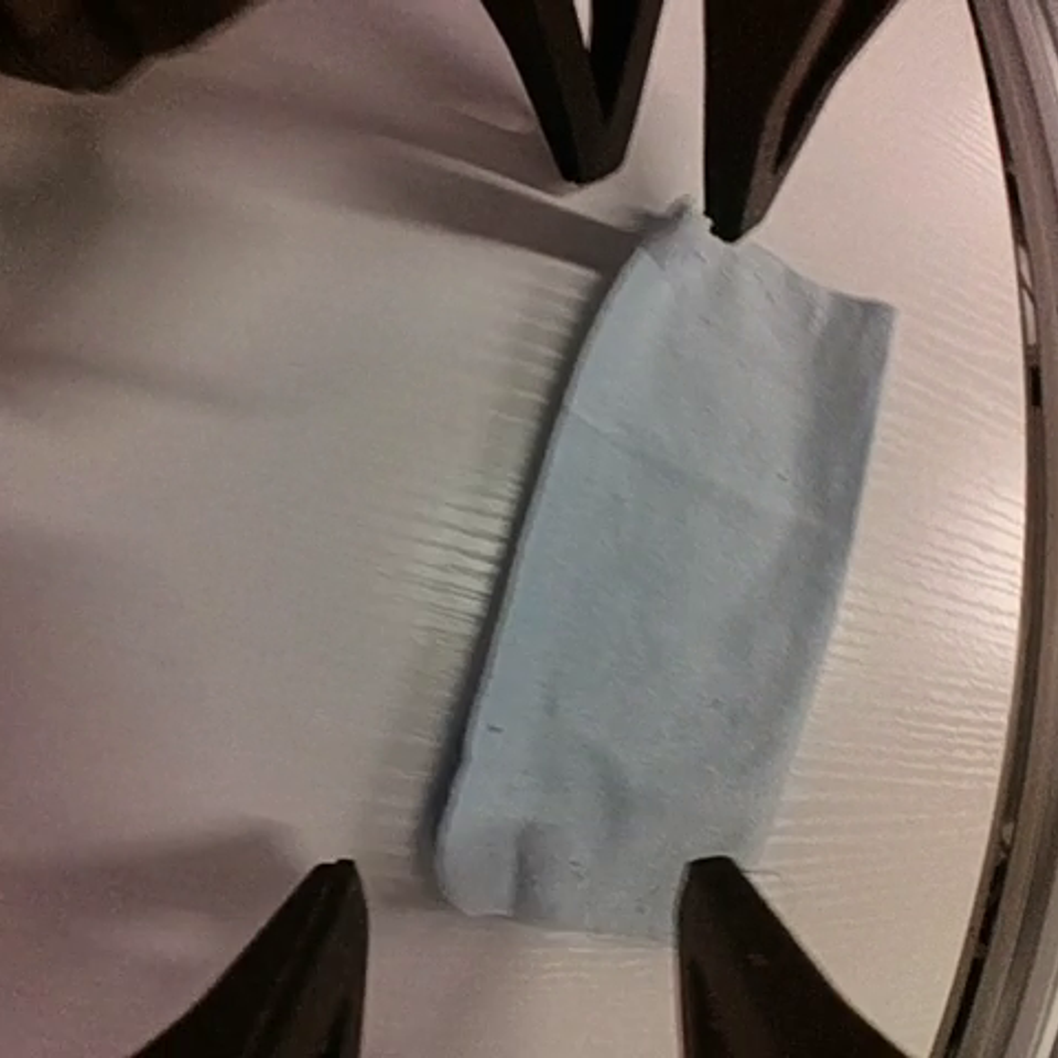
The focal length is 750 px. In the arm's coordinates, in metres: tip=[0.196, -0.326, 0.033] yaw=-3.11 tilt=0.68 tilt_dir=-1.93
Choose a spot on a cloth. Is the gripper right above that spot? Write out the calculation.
Cloth: at (697, 574)
Going straight down, the gripper lands at: (471, 851)
Error right in the image ≈ 0.043 m
Error up in the image ≈ 0.049 m
Image right, in the arm's axes = (cos(yaw), sin(yaw)) = (cos(-3.11), sin(-3.11)) = (-1.000, -0.032)
Image up, in the arm's axes = (-sin(yaw), cos(yaw)) = (0.032, -1.000)
Move = error right × image right + error up × image up = 0.043 × (-1.000, -0.032) + 0.049 × (0.032, -1.000) = (-0.041, -0.050) m
New position = tip + move = (0.196, -0.326) + (-0.041, -0.050) = (0.155, -0.376) m
Distance to move = √((-0.041)² + (-0.050)²) = 0.065 m
Lined up (within 0.02 m)? 0.065 ≥ 0.02, so no
